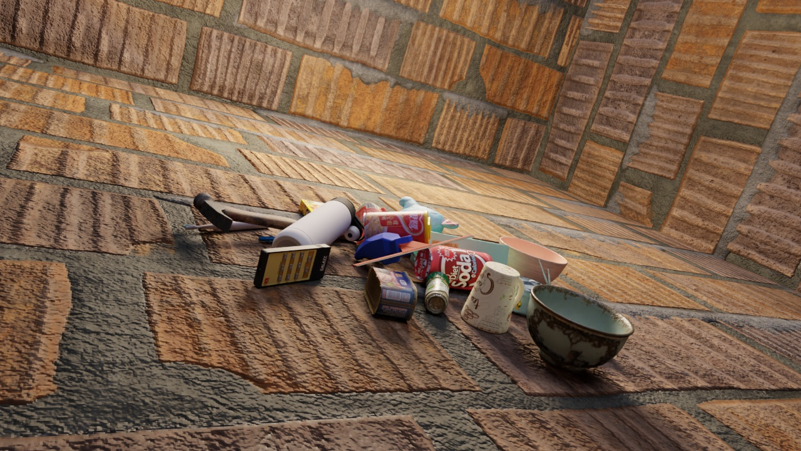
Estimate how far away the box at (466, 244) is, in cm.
115.3
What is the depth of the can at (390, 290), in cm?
88.2
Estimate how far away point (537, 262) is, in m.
1.215
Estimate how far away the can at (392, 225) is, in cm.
107.6
